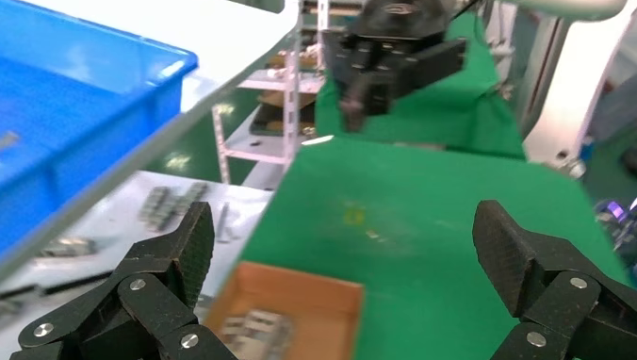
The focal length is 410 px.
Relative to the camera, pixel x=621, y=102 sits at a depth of 1865 millimeters.
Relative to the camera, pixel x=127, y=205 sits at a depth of 928 millimeters.
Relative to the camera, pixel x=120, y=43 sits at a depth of 441 millimeters.
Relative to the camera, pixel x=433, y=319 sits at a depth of 561 millimeters.
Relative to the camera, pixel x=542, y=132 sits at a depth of 1822 millimeters.
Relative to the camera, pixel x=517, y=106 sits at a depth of 1919 millimeters.
